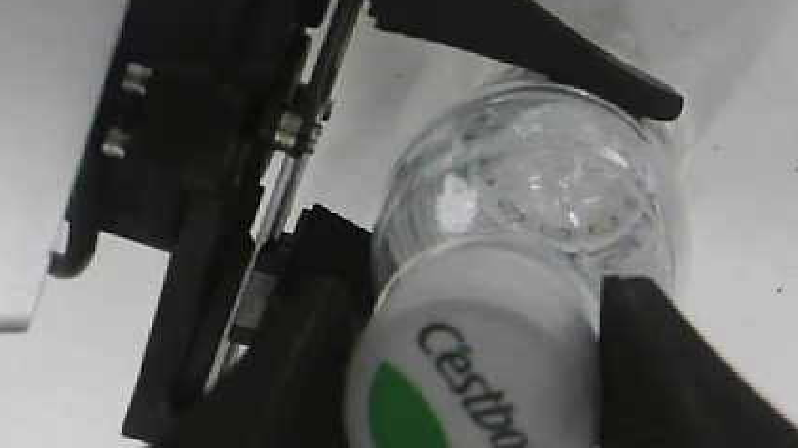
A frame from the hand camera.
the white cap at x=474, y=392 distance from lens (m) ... 0.104
